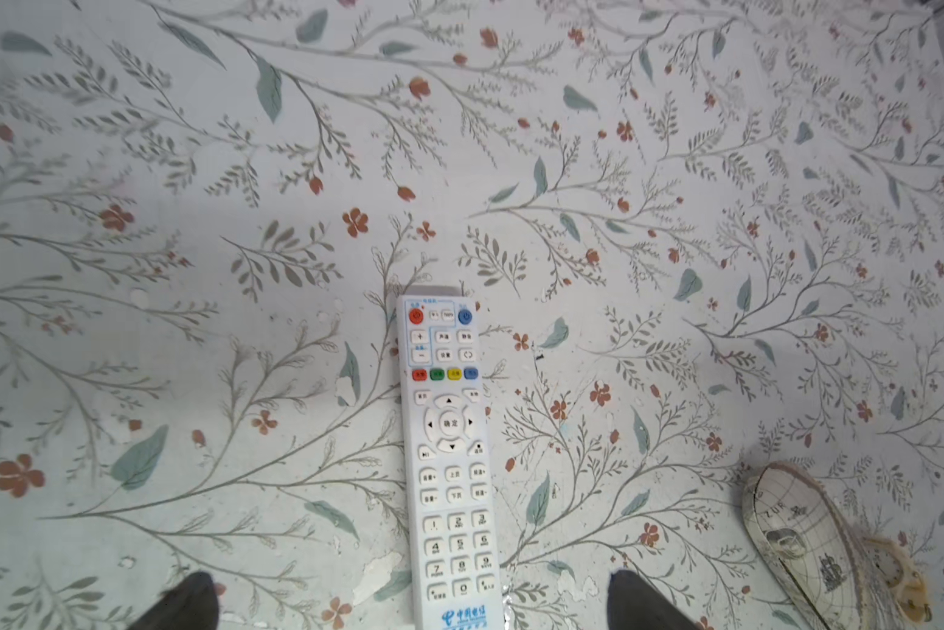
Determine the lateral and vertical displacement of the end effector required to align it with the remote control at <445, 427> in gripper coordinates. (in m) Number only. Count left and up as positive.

-0.018, -0.049

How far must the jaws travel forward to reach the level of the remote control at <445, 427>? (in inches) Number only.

5.2

